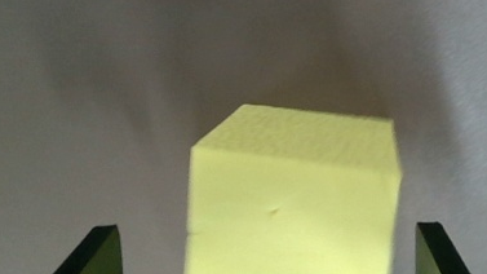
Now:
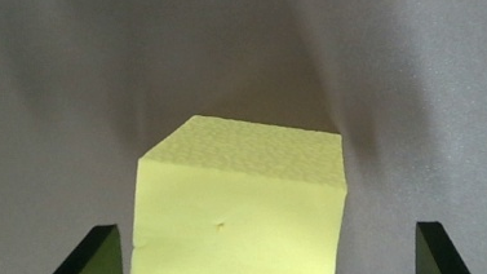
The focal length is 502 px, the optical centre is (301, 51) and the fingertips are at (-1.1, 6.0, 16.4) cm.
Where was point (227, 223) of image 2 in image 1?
[280, 210]
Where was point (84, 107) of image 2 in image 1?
[137, 98]
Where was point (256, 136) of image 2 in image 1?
[306, 123]
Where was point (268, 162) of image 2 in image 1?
[319, 149]
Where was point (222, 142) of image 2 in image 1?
[273, 130]
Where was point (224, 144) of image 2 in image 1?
[275, 131]
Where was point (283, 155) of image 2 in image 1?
[334, 142]
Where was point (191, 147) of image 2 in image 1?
[243, 135]
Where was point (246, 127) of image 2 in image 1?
[295, 115]
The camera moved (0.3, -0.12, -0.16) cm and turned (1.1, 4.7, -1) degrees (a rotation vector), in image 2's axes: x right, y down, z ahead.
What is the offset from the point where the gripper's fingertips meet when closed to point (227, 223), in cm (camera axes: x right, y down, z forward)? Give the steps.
Same point in image 1: (280, 210)
Lens distortion: small
Without the rotation = (280, 210) rotated by (-1.1, -4.7, 1) degrees = (235, 221)
Parallax in x = 235 - 227 = 8 px, too small to triangulate
Depth by eye ≈ 13.9 cm
Right of the camera = (x - centre x) · depth / focal length = (227 - 301) · 13.9 / 502 = -2.0 cm
Down from the camera = (y - centre y) · depth / focal length = (223 - 51) · 13.9 / 502 = 4.8 cm
Offset = (right, down, depth) - fingertips = (-2.0, 4.8, 13.9) - (-1.1, 6.0, 16.4) = (-0.9, -1.2, -2.5) cm
Between the fingers? maybe
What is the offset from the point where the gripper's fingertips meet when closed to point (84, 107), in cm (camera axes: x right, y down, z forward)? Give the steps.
Same point in image 1: (137, 98)
Lens distortion: small
Without the rotation = (137, 98) rotated by (-1.1, -4.7, 1) degrees = (89, 106)
Parallax in x = 89 - 84 = 5 px, too small to triangulate
Depth by eye ≈ 20.2 cm
Right of the camera = (x - centre x) · depth / focal length = (84 - 301) · 20.2 / 502 = -8.7 cm
Down from the camera = (y - centre y) · depth / focal length = (107 - 51) · 20.2 / 502 = 2.3 cm
Offset = (right, down, depth) - fingertips = (-8.7, 2.3, 20.2) - (-1.1, 6.0, 16.4) = (-7.6, -3.7, 3.8) cm
Between the fingers? no
